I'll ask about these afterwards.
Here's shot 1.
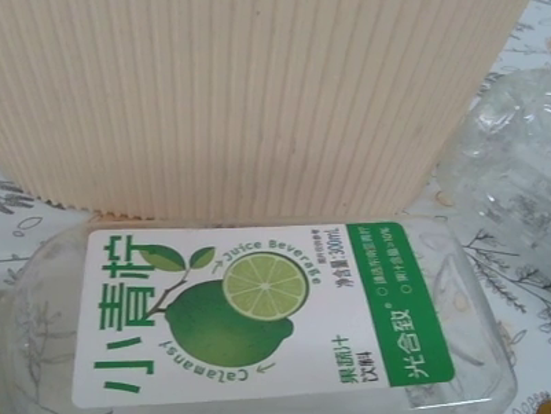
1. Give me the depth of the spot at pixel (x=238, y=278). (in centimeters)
14.7
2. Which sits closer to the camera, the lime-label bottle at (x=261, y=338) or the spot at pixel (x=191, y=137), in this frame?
lime-label bottle at (x=261, y=338)
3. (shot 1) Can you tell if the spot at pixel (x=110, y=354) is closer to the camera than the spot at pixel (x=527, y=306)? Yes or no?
Yes.
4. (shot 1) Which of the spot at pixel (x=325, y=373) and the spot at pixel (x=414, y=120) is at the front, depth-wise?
spot at pixel (x=325, y=373)
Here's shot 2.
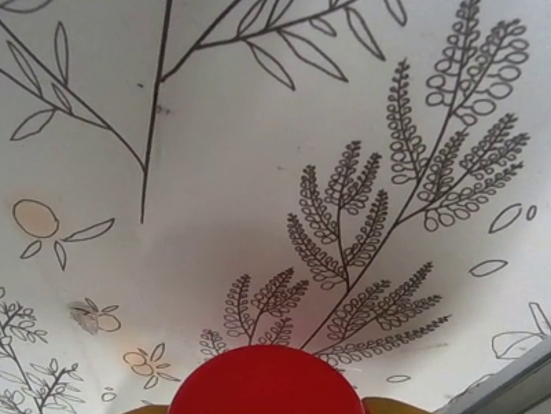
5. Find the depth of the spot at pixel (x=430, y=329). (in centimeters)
9.6
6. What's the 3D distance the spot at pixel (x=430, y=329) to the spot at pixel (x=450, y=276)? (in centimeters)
1.4
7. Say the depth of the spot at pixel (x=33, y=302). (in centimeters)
10.3
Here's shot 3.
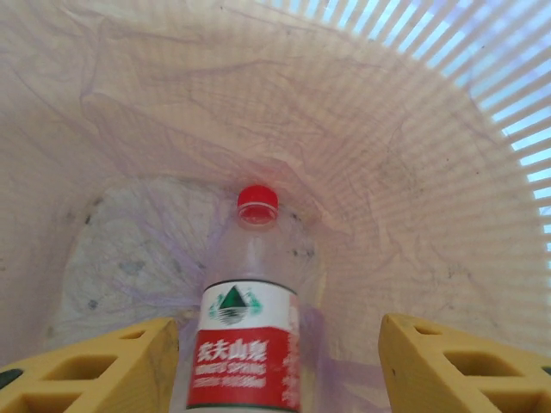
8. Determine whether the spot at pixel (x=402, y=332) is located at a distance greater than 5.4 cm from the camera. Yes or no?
Yes.
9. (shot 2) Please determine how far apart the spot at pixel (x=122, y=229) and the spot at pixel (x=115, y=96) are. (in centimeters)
2.5
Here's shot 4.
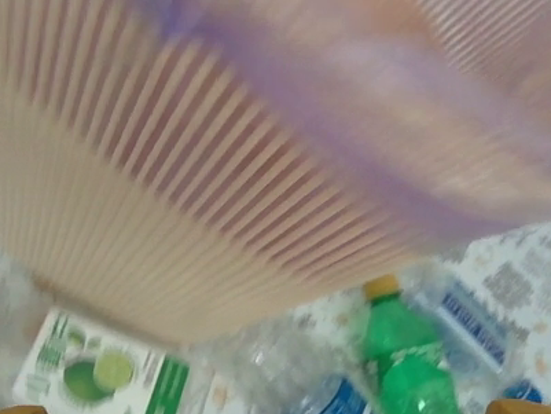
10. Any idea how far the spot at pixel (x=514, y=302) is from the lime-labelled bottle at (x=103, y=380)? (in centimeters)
44.6
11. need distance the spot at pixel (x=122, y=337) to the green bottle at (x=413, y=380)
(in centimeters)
21.8
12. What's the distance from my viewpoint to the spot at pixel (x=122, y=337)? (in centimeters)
32.4
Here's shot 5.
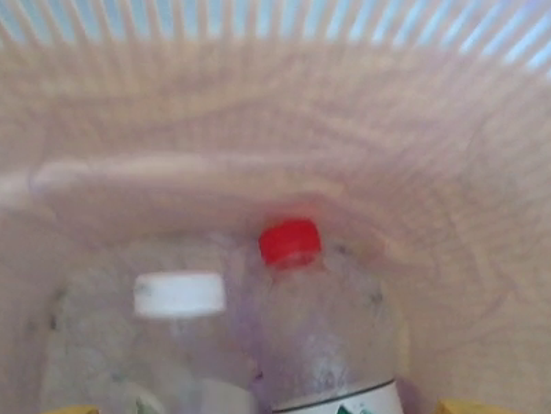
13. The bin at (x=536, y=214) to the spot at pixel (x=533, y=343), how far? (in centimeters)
5.1
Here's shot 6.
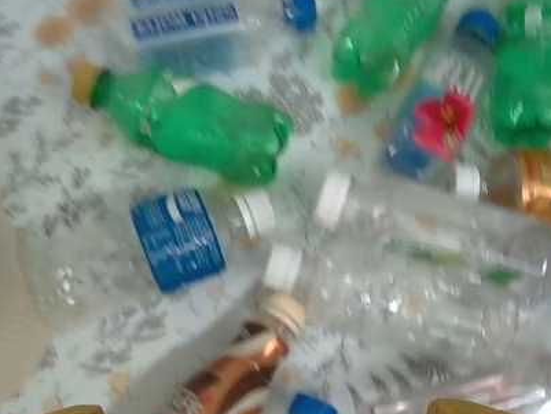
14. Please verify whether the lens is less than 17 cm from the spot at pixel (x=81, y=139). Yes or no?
No.
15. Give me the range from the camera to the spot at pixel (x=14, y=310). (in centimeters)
29.3
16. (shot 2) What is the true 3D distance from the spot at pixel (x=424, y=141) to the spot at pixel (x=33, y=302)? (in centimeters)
7.9
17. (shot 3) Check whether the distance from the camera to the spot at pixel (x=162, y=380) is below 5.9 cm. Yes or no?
No.
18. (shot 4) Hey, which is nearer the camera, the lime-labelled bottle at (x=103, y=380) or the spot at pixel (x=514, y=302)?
lime-labelled bottle at (x=103, y=380)
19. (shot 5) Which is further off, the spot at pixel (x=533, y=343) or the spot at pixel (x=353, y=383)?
spot at pixel (x=353, y=383)
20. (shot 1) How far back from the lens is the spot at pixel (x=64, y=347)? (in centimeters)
12.9
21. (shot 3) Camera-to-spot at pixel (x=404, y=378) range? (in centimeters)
7.7
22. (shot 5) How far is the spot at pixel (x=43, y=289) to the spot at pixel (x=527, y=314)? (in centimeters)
21.6
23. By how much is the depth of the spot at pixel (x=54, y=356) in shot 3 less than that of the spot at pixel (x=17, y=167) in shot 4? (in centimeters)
17.1
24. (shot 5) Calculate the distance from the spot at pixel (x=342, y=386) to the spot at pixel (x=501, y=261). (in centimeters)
9.3
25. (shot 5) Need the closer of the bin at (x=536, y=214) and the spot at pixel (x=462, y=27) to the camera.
spot at pixel (x=462, y=27)
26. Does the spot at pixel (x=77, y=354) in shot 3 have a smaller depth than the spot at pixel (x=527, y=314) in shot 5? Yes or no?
Yes.
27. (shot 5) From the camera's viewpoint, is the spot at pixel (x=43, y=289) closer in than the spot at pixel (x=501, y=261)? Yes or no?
No.
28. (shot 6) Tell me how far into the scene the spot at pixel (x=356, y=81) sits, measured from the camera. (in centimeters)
42.2
